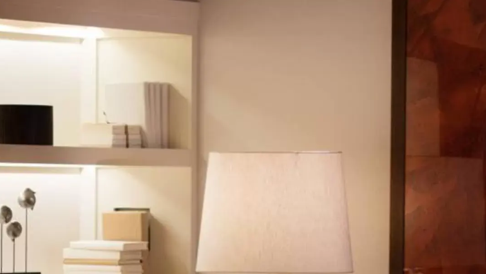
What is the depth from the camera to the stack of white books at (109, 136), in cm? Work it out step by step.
Opposite edges: (81, 134), (143, 137)
Real size across the view ≈ 24.1 cm
Apparent size = √((143 - 81)² + (137 - 134)²) = 62 px
Focal length ≈ 2120 px
Distance = focal length × real size / apparent size = 2120 × 24.1 / 62 = 824.1 cm
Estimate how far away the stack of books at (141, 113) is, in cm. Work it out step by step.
Opposite edges: (105, 114), (169, 114)
Real size across the view ≈ 25.1 cm
Apparent size = 169 - 105 = 64 px
Distance = focal length × real size / apparent size = 2120 × 25.1 / 64 = 831.4 cm
